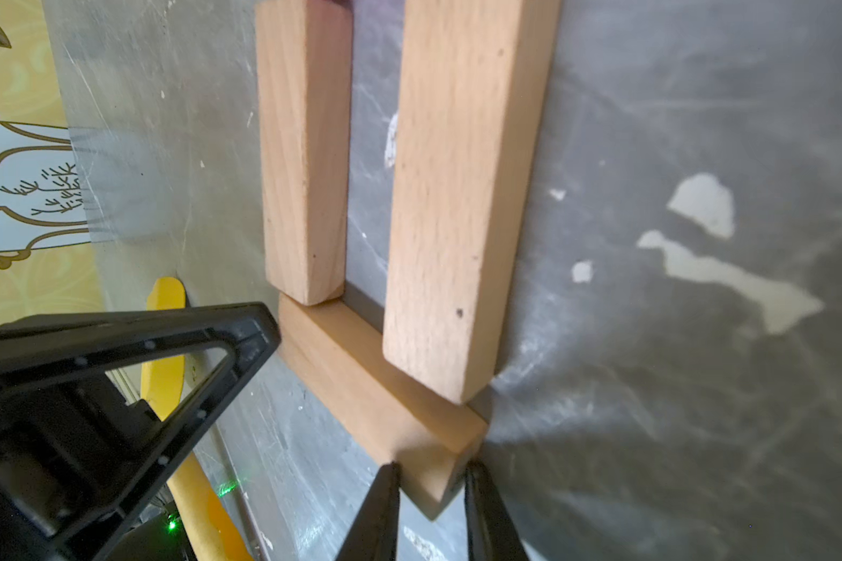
**Needed: the hand-frame displacement taking the fingertips to the bottom tan block. Give it in centimetres. Reply in plain English.**
0.4 centimetres left, 1.7 centimetres up and 0.1 centimetres forward in the hand's frame.

